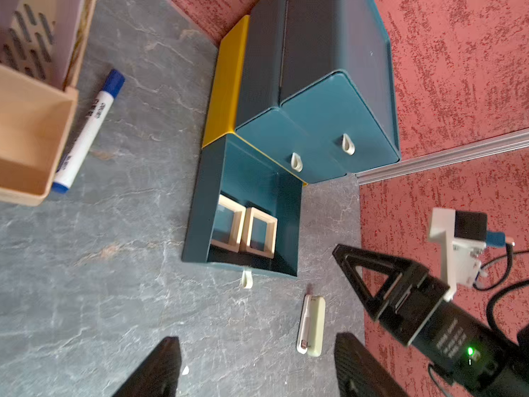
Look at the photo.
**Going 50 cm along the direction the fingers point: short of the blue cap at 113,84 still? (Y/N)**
N

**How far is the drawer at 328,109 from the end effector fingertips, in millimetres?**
228 mm

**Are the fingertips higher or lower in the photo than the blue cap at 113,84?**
lower

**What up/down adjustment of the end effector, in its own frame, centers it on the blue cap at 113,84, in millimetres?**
up by 85 mm

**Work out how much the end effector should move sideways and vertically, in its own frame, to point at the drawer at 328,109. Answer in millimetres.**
right by 74 mm, up by 63 mm

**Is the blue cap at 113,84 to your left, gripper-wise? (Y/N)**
Y

